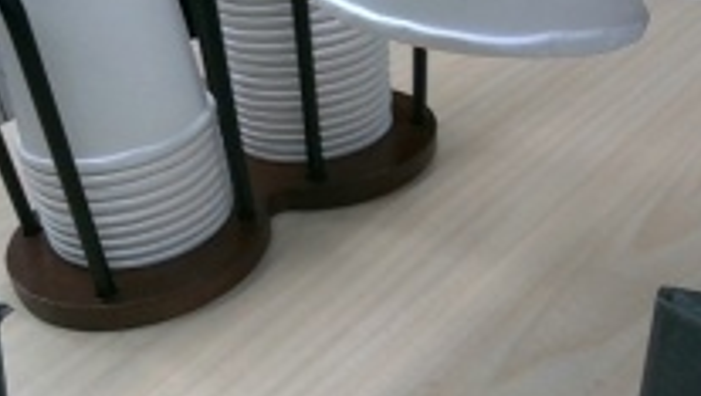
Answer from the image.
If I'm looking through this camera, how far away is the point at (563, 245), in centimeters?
27.8 centimeters
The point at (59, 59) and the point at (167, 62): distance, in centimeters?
3.5 centimeters
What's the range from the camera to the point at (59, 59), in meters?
0.225 meters
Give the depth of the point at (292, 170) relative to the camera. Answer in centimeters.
31.4 centimeters
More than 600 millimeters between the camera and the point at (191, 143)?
nope
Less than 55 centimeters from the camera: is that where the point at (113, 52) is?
yep
